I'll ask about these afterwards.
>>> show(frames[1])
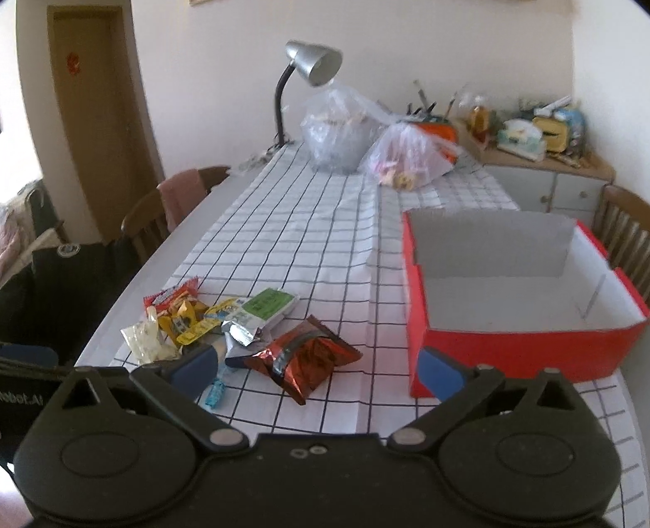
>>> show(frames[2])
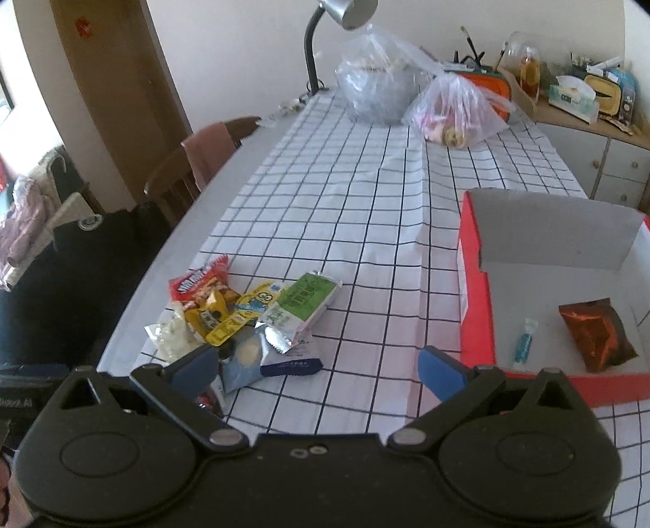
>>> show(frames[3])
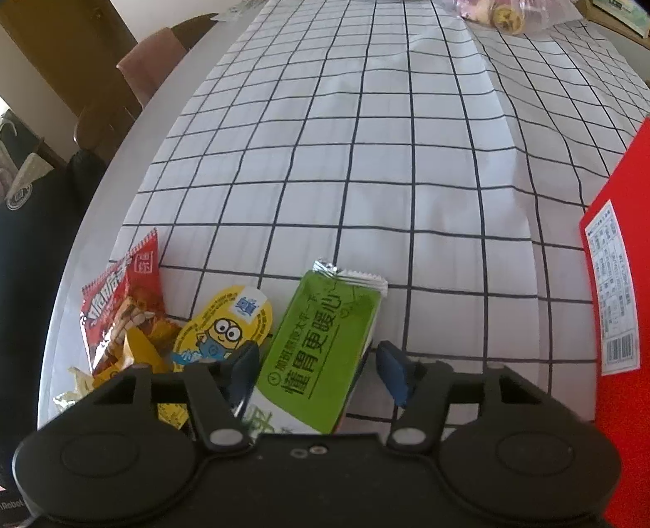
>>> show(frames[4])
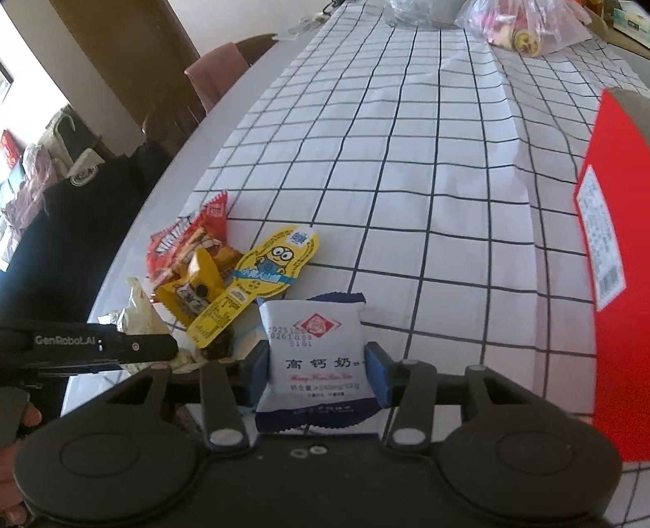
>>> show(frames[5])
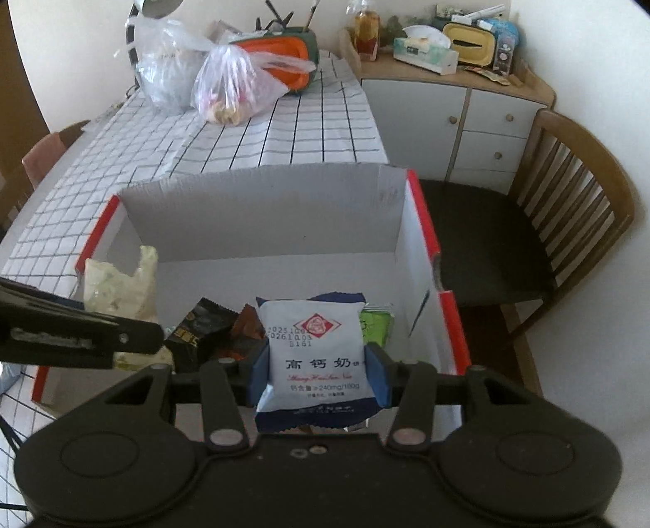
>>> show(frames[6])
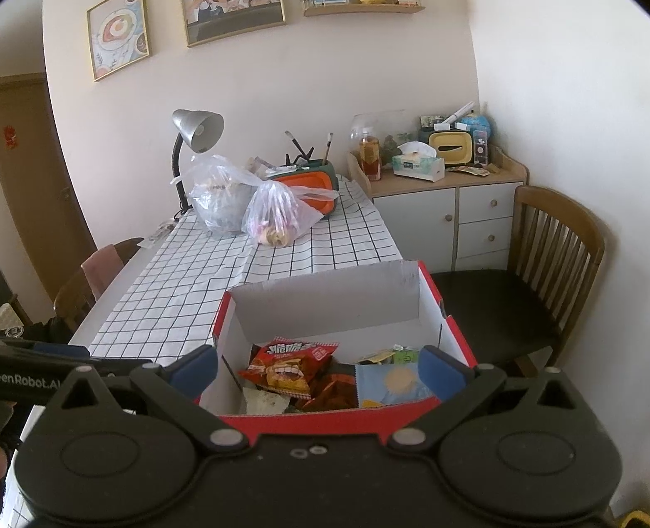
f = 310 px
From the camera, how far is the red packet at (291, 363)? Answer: I'd estimate 13.2in.
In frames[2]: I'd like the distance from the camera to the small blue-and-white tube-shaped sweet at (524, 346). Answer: Close to 10.6in.
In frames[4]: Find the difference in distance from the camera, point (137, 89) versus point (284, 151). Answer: Around 51.3in, I think.
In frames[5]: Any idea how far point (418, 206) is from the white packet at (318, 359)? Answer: Somewhere around 5.6in.
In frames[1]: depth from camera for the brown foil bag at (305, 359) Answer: It's 11.5in away.
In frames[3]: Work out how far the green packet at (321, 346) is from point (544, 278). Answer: ~5.7in
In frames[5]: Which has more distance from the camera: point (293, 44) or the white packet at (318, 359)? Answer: Point (293, 44) is more distant.
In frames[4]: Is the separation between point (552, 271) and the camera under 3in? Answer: nope
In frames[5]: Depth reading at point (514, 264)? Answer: It's 27.6in away.
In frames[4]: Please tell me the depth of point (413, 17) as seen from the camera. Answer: About 17.3in.
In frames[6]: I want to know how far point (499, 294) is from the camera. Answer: That's 36.6in.
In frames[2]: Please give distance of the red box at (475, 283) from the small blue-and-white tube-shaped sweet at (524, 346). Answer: They're about 4.0in apart.
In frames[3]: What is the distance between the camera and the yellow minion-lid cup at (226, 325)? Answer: Looks like 6.9in.
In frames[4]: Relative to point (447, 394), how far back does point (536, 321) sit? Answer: Just about 3.1in.
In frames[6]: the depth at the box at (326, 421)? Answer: Its depth is about 9.4in.
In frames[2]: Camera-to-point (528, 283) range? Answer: I'd estimate 13.0in.
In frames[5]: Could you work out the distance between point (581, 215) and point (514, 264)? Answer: 9.5in or so.
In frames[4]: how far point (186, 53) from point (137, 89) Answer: Roughly 24.6in.
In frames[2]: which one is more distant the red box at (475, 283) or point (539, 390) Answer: The red box at (475, 283) sits farther back.
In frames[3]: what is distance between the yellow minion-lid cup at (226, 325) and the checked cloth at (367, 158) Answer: I'd say 6.1in.
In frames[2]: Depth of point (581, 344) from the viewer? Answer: Depth: 9.4in.
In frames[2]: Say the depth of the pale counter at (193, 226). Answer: I'd estimate 21.3in.
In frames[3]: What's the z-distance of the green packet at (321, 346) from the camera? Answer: Around 5.3in.
